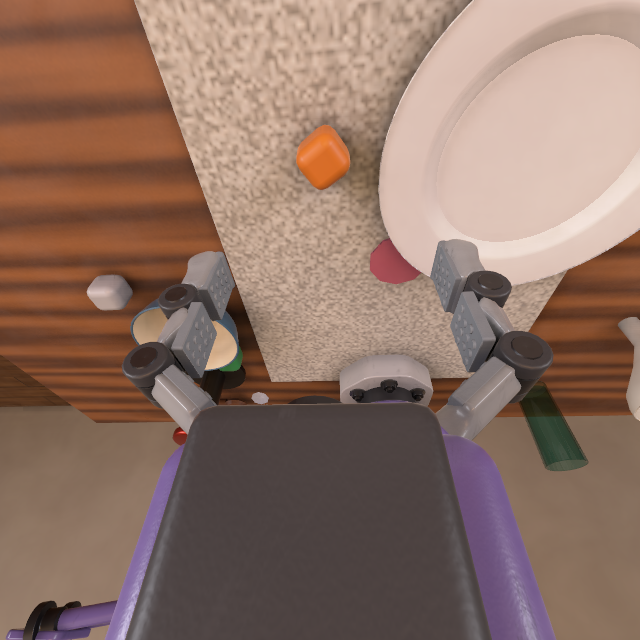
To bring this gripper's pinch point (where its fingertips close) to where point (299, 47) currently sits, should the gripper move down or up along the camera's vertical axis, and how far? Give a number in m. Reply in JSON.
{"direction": "up", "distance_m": 0.163}

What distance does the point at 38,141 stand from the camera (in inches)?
10.72

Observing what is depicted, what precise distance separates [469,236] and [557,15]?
161mm

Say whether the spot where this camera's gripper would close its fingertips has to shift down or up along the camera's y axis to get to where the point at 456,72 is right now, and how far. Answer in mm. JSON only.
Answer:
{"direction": "up", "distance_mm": 143}

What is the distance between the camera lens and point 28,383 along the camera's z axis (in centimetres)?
211.6

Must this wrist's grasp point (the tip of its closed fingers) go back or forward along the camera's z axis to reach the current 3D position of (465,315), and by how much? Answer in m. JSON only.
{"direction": "back", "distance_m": 0.030}

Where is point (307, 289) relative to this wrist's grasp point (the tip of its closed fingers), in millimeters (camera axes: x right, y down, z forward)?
(-19, -14, 255)

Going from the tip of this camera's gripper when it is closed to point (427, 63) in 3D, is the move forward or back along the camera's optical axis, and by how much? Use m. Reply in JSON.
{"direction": "forward", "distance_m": 0.080}

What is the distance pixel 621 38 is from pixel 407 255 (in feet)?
0.646

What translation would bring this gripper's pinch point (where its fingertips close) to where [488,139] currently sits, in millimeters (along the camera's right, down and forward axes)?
(131, -121, 124)

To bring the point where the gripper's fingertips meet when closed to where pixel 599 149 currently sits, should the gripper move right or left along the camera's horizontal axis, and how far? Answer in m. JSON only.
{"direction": "right", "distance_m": 0.222}

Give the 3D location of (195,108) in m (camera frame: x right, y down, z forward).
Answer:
(-0.096, -0.164, 0.245)

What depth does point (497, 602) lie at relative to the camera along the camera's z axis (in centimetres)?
4.2

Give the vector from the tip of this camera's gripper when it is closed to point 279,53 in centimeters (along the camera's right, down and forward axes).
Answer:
(-3.2, -16.1, 9.1)

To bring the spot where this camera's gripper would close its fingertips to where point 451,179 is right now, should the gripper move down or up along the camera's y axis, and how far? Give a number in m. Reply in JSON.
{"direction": "up", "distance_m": 0.099}

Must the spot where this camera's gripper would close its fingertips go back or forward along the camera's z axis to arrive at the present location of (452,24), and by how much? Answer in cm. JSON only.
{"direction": "forward", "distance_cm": 6.5}

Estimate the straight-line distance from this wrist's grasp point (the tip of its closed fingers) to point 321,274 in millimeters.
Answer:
239

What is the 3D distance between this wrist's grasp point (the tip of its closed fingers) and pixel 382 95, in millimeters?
185

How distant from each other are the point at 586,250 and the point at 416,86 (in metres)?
0.239

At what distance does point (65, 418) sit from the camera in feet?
7.467
